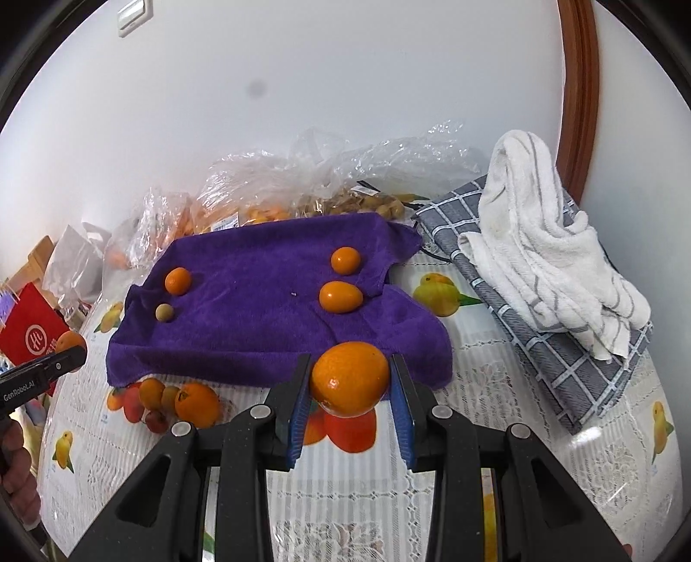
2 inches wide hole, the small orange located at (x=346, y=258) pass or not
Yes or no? yes
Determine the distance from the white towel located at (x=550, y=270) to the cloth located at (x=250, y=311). 12.2 inches
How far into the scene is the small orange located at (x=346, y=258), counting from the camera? 11.4 inches
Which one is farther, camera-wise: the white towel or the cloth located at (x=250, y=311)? the cloth
